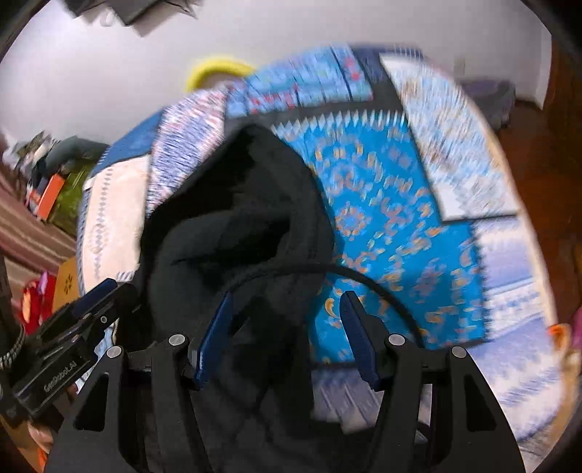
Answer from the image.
Looking at point [274, 218] and point [271, 67], the camera sits closer to point [274, 218].
Relative to the camera, the black drawstring at [378, 287] sits at a depth of 17.6 centimeters.
The actual distance between point [141, 332] and the black drawstring at [378, 287] is close to 23.0 centimeters.
Point [347, 144] sits 22.8 centimeters from the camera.
